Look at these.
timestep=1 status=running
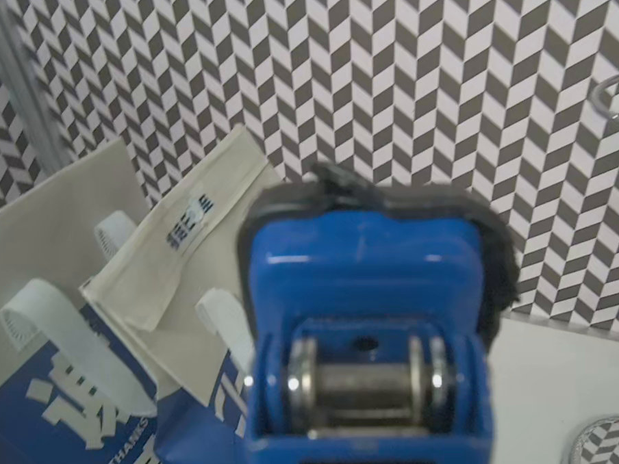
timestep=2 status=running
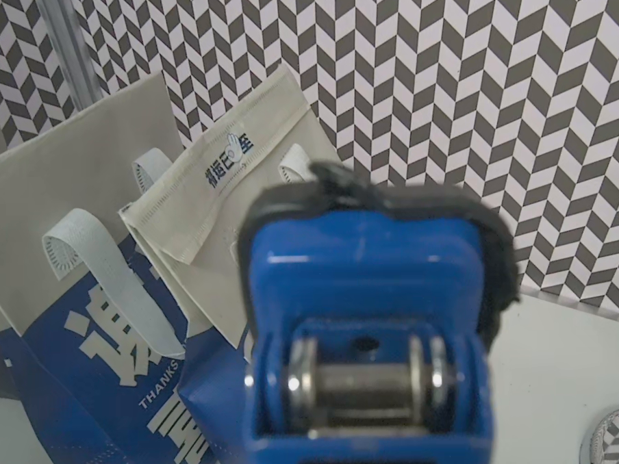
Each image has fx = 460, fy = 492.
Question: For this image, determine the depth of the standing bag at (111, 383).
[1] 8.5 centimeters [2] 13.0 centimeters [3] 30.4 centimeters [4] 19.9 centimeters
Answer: 3

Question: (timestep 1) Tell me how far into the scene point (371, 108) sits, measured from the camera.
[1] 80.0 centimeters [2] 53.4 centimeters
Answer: 2

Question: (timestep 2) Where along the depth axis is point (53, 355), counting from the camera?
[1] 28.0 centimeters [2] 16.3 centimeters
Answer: 1

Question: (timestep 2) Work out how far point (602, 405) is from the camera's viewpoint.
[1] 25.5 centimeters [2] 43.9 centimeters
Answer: 2

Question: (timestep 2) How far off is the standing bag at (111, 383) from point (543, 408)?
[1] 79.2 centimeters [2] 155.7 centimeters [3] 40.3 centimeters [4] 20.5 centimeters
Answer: 3

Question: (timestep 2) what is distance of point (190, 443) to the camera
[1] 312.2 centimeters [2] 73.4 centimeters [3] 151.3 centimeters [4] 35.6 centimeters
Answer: 4

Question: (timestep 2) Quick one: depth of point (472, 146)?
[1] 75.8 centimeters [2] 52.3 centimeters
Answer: 2

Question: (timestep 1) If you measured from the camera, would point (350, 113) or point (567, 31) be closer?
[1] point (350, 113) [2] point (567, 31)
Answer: 2

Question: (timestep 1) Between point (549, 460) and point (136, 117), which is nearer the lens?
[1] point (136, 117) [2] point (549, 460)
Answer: 2

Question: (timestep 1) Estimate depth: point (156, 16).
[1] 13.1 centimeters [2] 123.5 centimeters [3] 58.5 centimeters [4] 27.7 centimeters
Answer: 3

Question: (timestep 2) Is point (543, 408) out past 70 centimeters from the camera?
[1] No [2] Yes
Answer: 1

